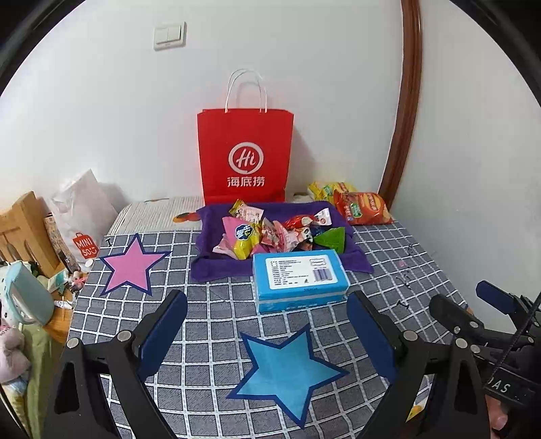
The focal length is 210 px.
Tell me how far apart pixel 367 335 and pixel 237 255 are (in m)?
0.337

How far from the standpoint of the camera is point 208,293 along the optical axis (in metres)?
0.359

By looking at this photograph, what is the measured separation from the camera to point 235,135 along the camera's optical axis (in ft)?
1.446

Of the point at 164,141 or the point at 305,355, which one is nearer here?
the point at 305,355

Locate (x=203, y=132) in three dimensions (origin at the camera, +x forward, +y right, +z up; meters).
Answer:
(0.420, -0.145, 0.235)

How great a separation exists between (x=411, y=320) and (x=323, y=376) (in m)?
0.216

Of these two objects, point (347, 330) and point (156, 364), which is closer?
point (156, 364)

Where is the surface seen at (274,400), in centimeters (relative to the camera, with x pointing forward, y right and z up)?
(21.6, 1.1, -22.5)

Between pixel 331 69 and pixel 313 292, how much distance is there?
0.621 m

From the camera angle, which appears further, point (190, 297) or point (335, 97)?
point (335, 97)

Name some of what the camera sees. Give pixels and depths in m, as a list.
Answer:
- bench (389, 287): 0.384 m
- stiff red paper bag (245, 158): 0.482 m
- blue star (287, 368): 0.258 m
- snacks (270, 234): 0.440 m
- rectangular blue box (299, 280): 0.327 m
- pink star (130, 266): 0.381 m

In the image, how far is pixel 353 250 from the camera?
42.9 cm

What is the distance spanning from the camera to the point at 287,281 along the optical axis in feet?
1.062

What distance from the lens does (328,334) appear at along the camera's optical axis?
0.309 metres

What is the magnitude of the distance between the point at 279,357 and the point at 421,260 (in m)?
0.462

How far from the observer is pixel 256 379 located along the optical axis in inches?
9.45

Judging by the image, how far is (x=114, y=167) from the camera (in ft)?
1.648

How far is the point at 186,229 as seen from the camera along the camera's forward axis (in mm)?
497
